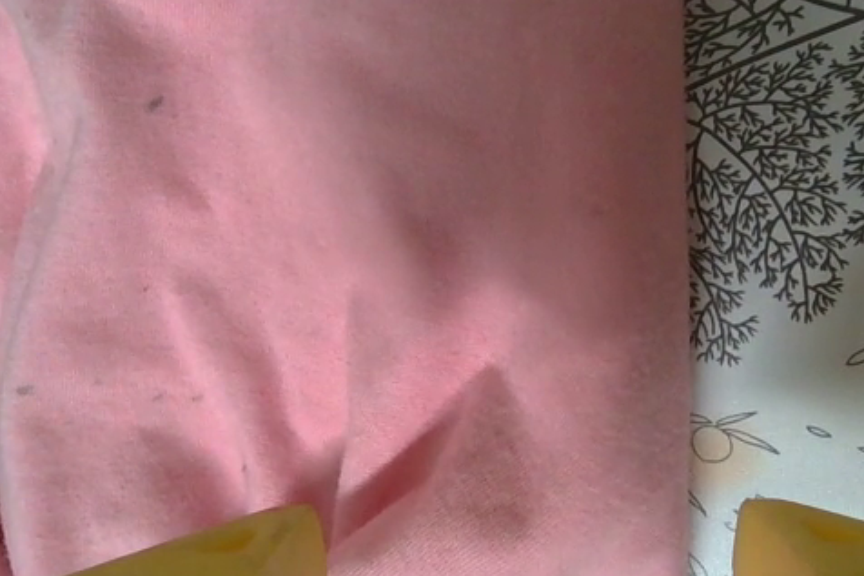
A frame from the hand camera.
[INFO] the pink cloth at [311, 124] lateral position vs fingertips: left 4 centimetres
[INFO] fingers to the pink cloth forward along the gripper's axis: 6 centimetres
